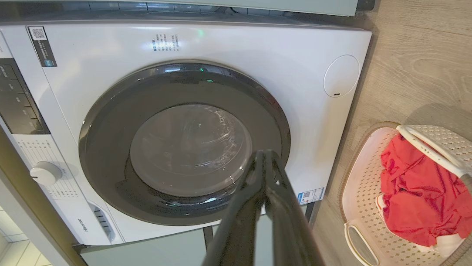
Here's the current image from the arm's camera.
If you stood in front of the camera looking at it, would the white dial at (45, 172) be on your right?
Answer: yes
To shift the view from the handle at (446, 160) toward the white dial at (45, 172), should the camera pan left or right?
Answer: left
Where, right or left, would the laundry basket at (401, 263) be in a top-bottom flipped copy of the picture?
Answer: right
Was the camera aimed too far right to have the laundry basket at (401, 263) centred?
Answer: no
